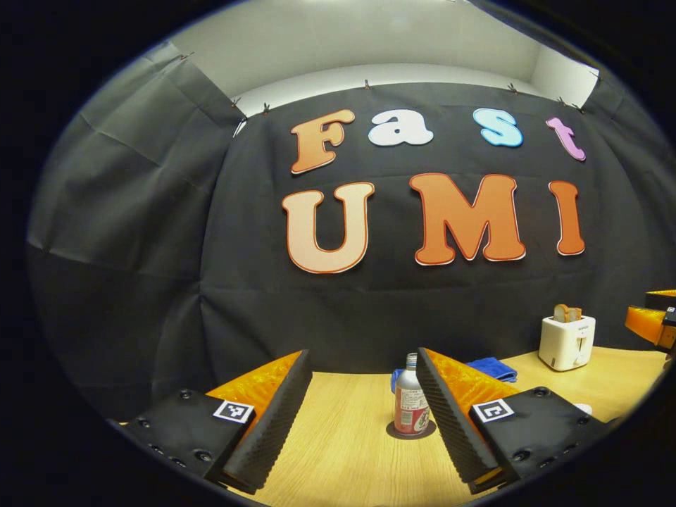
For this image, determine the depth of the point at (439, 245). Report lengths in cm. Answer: 57.5 centimetres
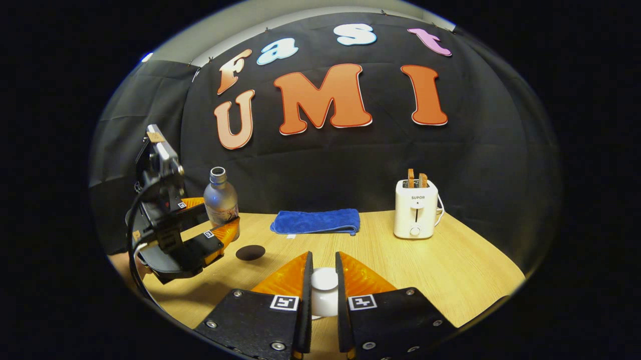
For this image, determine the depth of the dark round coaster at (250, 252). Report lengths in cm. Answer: 42.7 centimetres
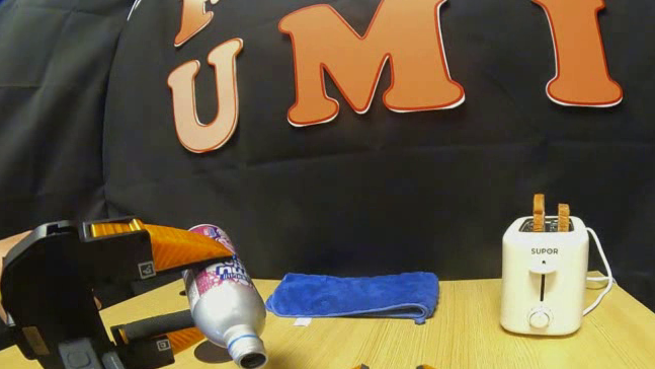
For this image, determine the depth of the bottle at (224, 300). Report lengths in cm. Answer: 20.8 centimetres
